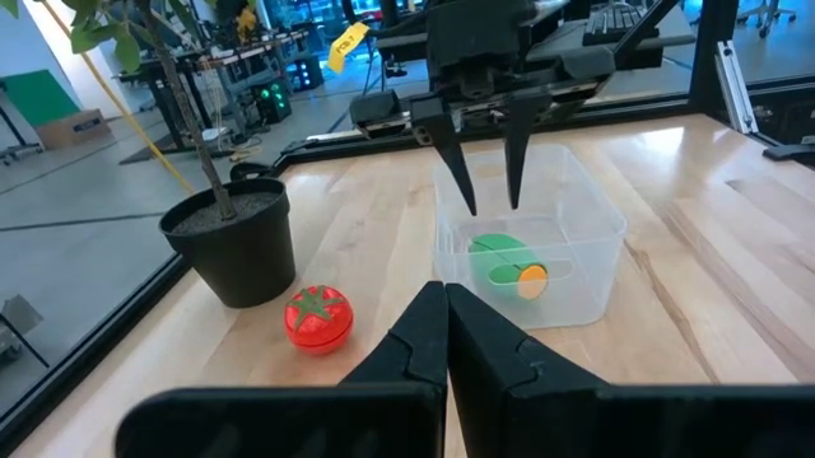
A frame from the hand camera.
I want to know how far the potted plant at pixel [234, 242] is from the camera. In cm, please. 36.1 centimeters
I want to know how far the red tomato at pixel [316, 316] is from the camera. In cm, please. 31.9 centimeters
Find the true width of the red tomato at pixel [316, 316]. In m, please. 0.054 meters
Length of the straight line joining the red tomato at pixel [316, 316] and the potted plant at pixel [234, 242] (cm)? 10.8 centimeters
